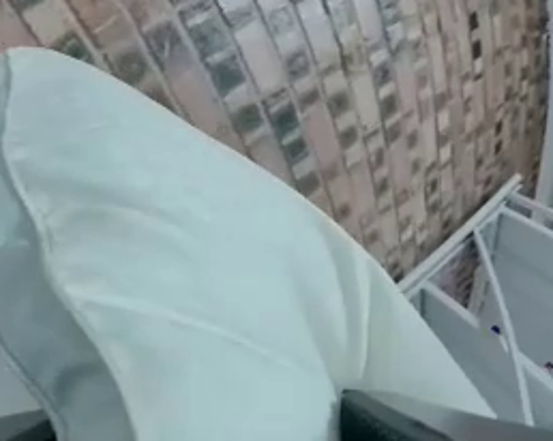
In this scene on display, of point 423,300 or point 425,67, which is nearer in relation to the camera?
point 425,67

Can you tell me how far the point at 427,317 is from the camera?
41.21 inches

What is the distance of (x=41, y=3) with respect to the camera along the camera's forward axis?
30.3 centimetres

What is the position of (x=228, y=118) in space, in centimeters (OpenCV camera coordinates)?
(-7.5, -16.6, 50.8)

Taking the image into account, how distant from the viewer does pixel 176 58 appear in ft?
1.40

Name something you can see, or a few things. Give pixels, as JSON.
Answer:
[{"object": "cushion", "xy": [163, 315]}]

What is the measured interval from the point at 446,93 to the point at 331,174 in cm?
39.8

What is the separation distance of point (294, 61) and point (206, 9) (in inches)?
6.69

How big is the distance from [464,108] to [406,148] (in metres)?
0.25

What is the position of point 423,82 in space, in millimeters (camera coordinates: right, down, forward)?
(341, -315, 701)

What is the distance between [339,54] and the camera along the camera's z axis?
1.847ft

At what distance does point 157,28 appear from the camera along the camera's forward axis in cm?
39.6

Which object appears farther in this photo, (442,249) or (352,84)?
(442,249)

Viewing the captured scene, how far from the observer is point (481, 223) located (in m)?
1.01

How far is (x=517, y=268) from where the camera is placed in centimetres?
112.9

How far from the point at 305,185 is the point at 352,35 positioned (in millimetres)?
298

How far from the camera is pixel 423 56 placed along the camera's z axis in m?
0.67

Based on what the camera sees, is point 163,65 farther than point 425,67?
No
